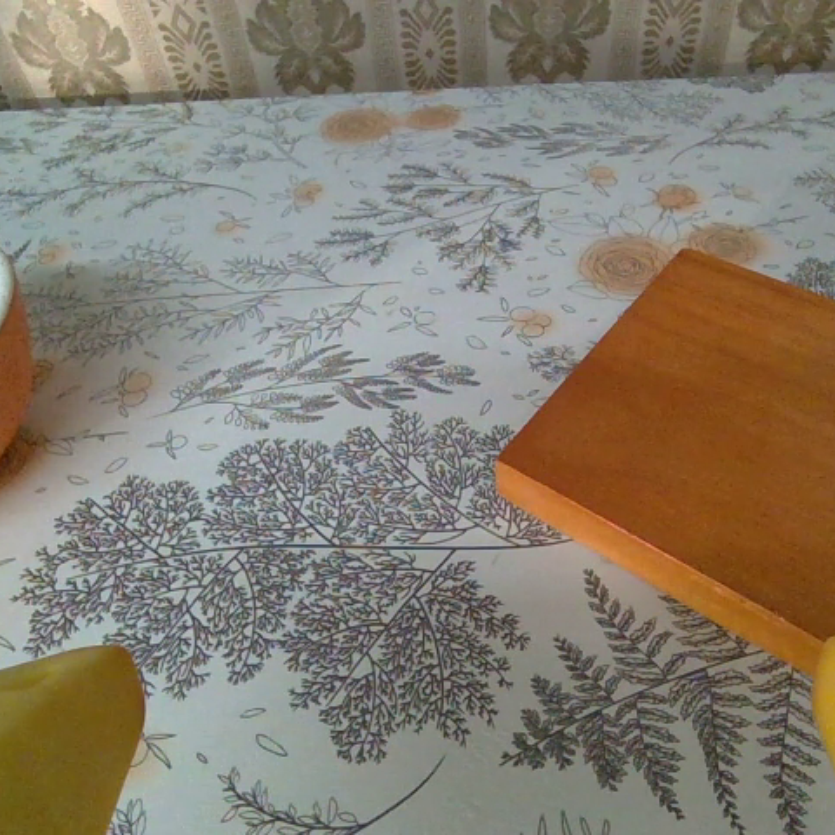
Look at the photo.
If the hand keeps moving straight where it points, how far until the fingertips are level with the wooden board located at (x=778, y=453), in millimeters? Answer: 98 mm
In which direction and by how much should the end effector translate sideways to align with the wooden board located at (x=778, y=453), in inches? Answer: 3.4 in right
